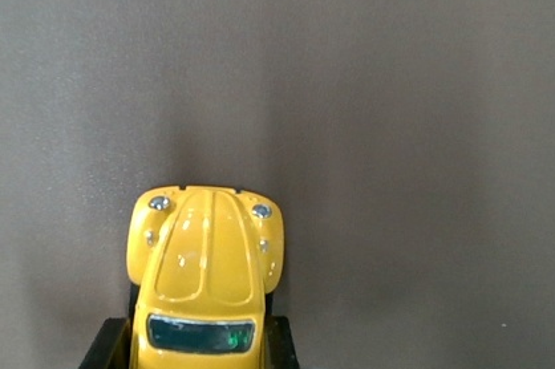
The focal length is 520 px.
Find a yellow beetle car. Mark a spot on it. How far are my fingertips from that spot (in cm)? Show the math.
Where the fingertips would meet: at (194, 344), depth ≈ 16.4 cm
Yellow beetle car: at (201, 336), depth ≈ 13.6 cm
Ahead = object depth - fingertip depth = 13.6 - 16.4 = -2.8 cm
Right of the fingertips ≈ 0.3 cm
Down from the fingertips ≈ -1.3 cm
Total distance = √(ahead² + right² + down²) = √((-2.8)² + 0.3² + (-1.3)²) = 3.1 cm
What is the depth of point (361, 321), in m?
0.169
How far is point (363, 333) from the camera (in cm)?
16.9
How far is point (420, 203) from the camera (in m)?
0.168
